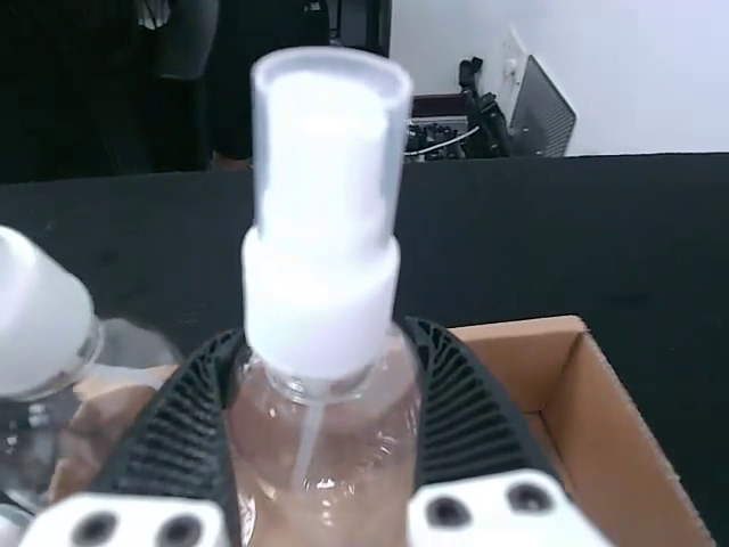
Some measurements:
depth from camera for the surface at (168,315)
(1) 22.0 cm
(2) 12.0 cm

(1) 22.0 cm

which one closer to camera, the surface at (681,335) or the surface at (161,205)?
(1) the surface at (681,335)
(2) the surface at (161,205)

(1) the surface at (681,335)

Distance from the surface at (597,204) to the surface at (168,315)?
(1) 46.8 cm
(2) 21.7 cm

(2) 21.7 cm

